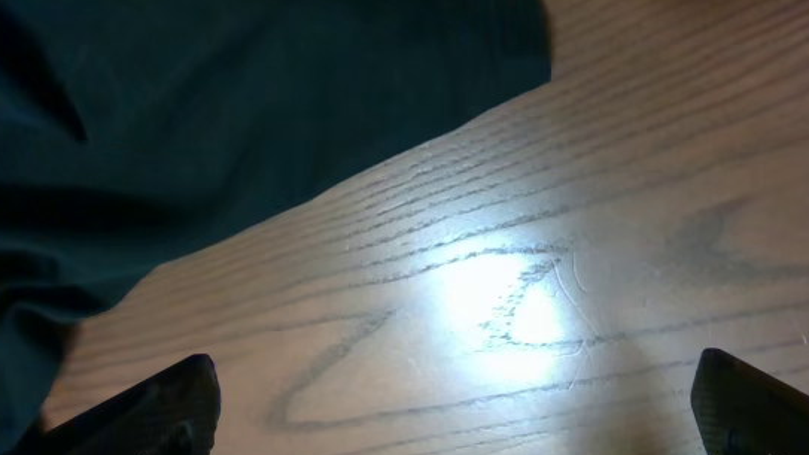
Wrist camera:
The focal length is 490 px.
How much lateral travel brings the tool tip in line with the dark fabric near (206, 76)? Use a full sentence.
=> The side offset from the fingertips to the dark fabric works out to 4.0 inches left.
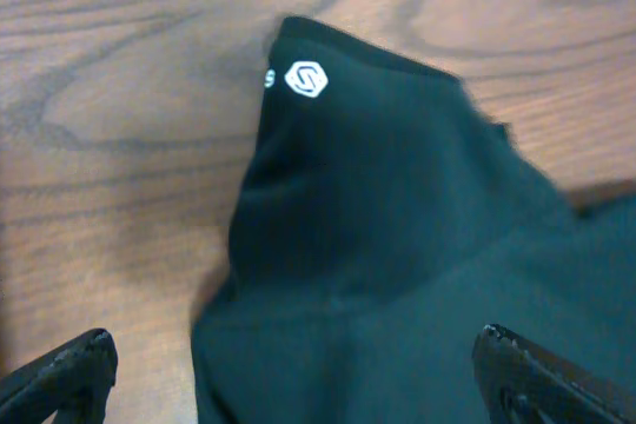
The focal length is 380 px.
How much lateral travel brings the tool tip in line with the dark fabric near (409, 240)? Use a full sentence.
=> The side offset from the fingertips to the dark fabric near (409, 240) works out to 2.3 inches right.
